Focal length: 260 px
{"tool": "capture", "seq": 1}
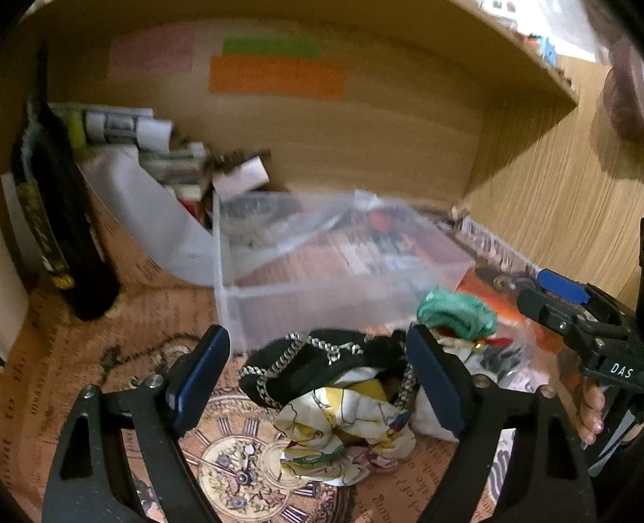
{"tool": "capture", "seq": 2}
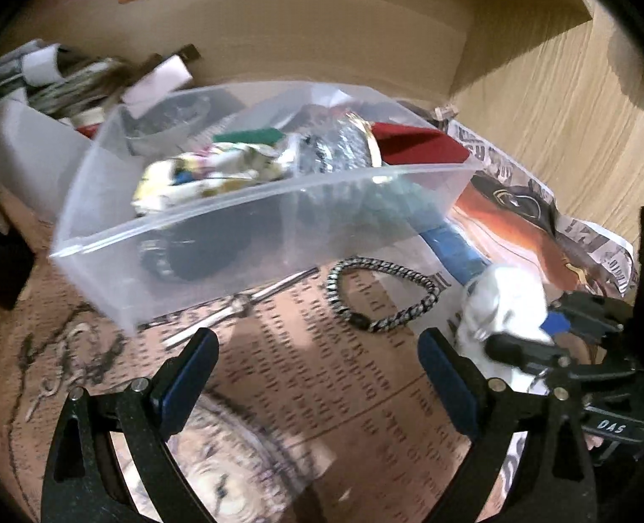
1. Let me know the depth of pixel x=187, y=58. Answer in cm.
20.5cm
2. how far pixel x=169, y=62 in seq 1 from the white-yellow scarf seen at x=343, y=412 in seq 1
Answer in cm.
44.9cm
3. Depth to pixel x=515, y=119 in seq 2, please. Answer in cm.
26.6cm
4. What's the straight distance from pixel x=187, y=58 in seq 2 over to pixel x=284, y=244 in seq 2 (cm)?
28.3cm
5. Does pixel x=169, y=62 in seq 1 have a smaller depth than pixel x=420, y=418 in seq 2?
no
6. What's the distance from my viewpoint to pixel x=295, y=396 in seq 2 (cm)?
11.4cm
